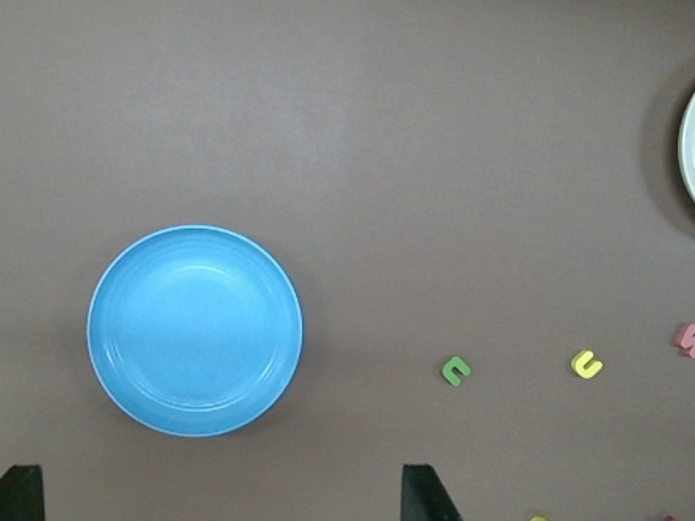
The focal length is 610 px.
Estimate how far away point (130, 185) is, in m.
0.57
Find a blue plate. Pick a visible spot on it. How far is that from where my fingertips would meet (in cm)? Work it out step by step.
Where the fingertips would meet: at (224, 477), depth ≈ 16.4 cm
Blue plate: at (193, 329), depth ≈ 57.8 cm
Ahead = object depth - fingertip depth = 57.8 - 16.4 = 41.4 cm
Right of the fingertips ≈ -5.6 cm
Down from the fingertips ≈ 1.5 cm
Straight-line distance = √(ahead² + right² + down²) = √(41.4² + (-5.6)² + 1.5²) = 41.8 cm
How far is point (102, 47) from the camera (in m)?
0.56
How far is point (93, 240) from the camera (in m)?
0.57
